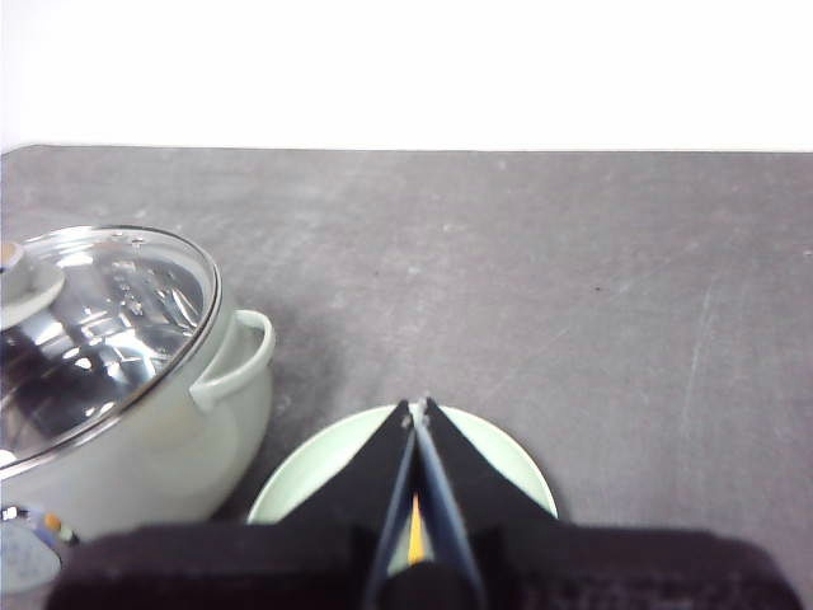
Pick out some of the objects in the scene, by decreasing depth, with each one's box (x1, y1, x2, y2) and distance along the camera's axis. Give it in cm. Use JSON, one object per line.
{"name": "light green plate", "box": [248, 405, 556, 522], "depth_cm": 41.3}
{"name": "white pot with lid", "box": [0, 227, 276, 539], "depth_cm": 31.1}
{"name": "orange object", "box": [43, 513, 62, 531], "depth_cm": 29.9}

